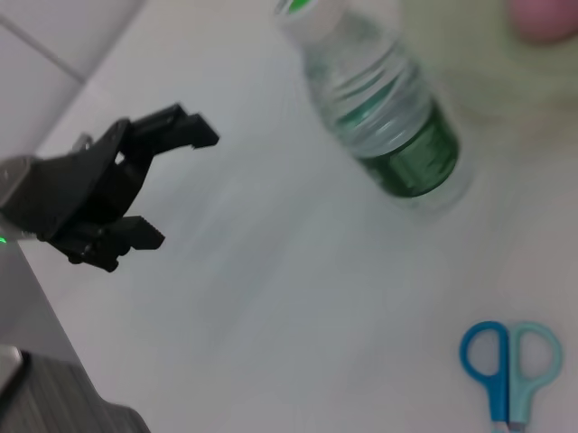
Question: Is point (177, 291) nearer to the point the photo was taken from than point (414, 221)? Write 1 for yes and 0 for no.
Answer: 0

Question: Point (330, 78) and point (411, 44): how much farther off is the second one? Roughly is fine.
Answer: It's 16 centimetres deeper.

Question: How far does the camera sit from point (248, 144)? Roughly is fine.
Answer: It's 51 centimetres away.

